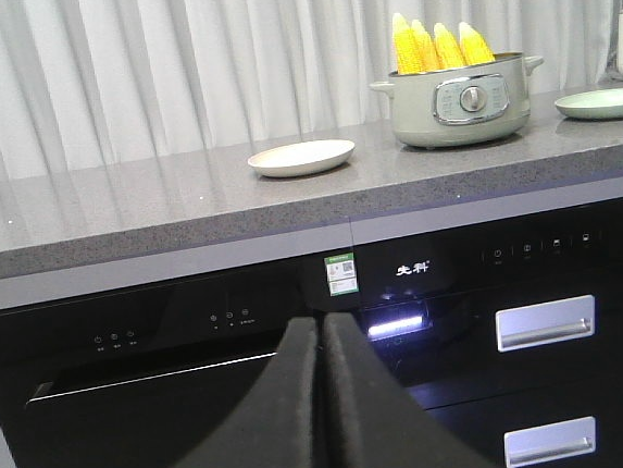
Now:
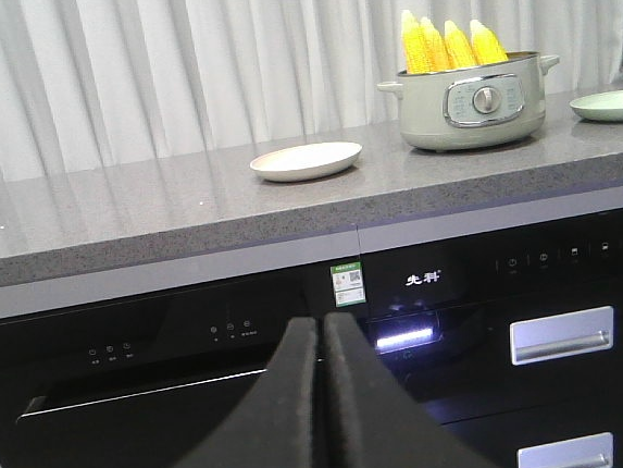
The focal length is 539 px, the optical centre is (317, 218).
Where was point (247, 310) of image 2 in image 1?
[245, 299]
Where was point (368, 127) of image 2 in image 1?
[362, 126]
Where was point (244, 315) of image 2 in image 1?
[242, 303]
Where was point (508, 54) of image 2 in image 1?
[495, 55]
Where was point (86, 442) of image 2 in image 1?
[91, 426]
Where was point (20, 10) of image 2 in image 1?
[24, 13]
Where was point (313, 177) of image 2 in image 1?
[308, 173]
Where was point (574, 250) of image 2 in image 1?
[556, 242]
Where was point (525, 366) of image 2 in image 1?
[511, 352]
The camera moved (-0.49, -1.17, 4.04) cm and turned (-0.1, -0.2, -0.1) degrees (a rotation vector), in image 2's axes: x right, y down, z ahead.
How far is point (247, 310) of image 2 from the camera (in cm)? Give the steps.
Match in image 1: (245, 299)
Lens distortion: small
Without the rotation = (245, 299) rotated by (0.1, 0.2, 0.1) degrees = (247, 298)
Disparity in y = 298 − 310 = -12 px
Pixels from centre = 298 − 218 = 80 px
Depth = (focal length × move down − pixels from centre × move ahead) / disparity = (539 × (-1.17) − 80 × 4.04) / (-12) = (-630.63 − 323.2) / (-12) = -953.83 / (-12) = 79.5 cm
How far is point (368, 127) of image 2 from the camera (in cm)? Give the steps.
Match in image 1: (362, 126)
Lens distortion: small
Without the rotation = (362, 126) rotated by (0.1, 0.2, 0.1) degrees = (364, 125)
Disparity in x = 364 − 368 = -4 px, too small to triangulate
Depth by eye ≈ 130.7 cm
